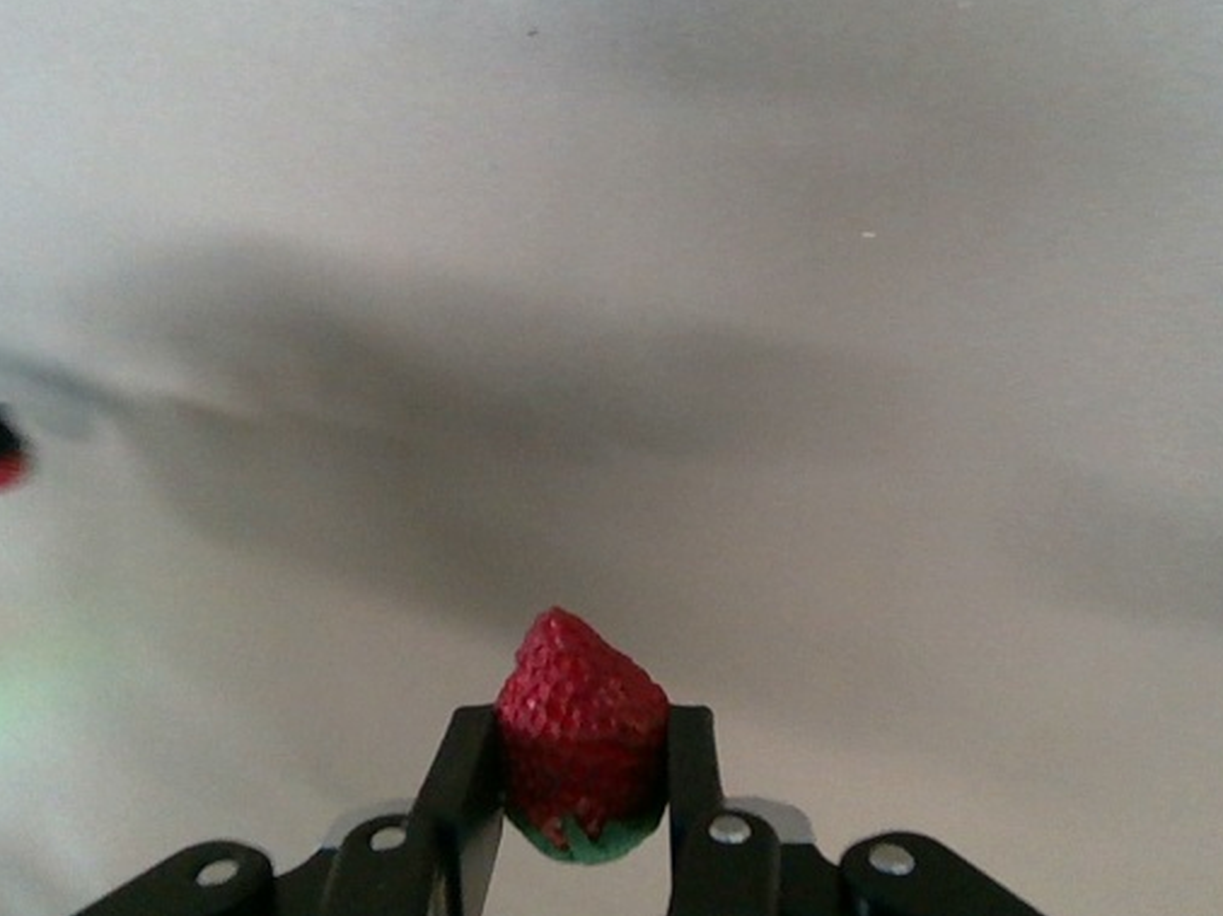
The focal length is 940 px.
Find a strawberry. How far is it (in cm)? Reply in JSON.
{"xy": [581, 714], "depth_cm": 14.8}
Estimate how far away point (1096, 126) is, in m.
0.20
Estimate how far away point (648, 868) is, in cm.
36.2
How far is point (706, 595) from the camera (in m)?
0.30
